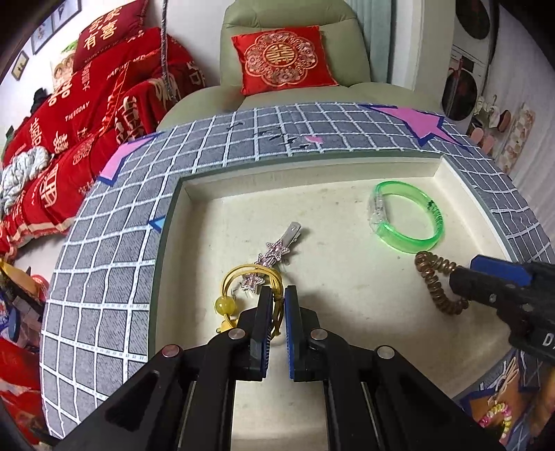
Is the point at (227,67) at less than 44cm from the camera? Reply YES or NO.

NO.

The point at (247,187) is it farther from camera than the point at (232,331)? Reply YES or NO.

YES.

depth of the point at (168,171)
Give it in centimeters.

24.5

Based on this photo, what's the distance between the point at (247,187) and the point at (448,233)? Give it in centimeters.

20.2

Tell me how far into the scene the point at (143,283) sits, measured from the camera. Give it in centimeters.

15.4

37cm — is the point at (448,233) closer than that to the camera? Reply YES or NO.

YES.

